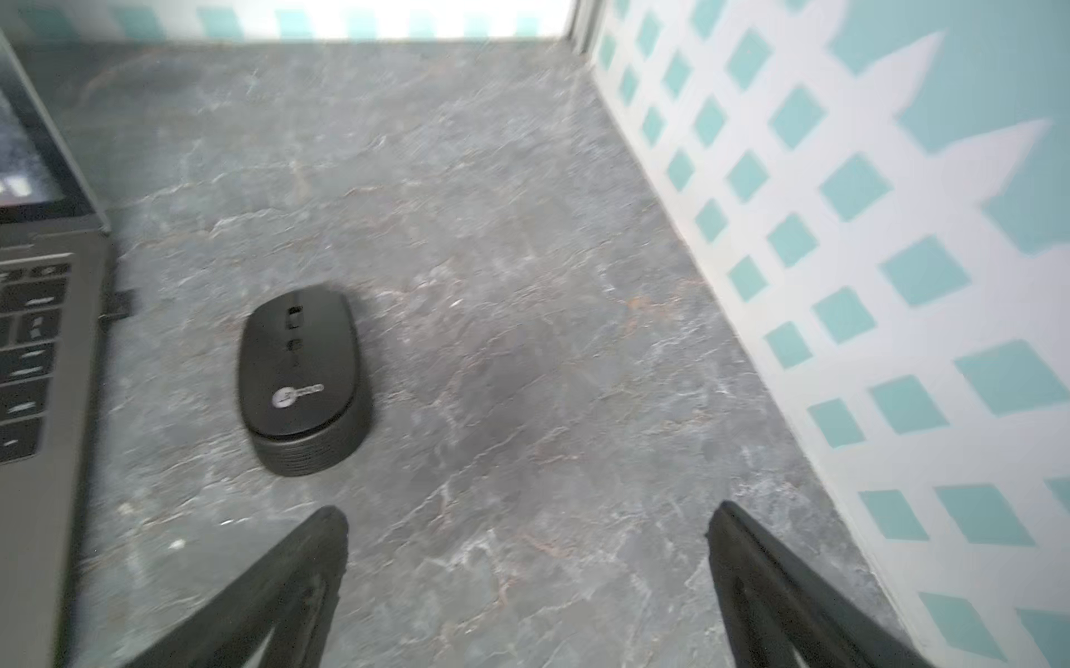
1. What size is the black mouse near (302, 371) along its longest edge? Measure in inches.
3.9 in.
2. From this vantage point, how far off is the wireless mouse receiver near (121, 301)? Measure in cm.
20.9 cm.
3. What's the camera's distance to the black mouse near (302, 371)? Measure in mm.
192 mm.
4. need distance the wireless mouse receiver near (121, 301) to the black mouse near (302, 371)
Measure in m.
0.119 m.
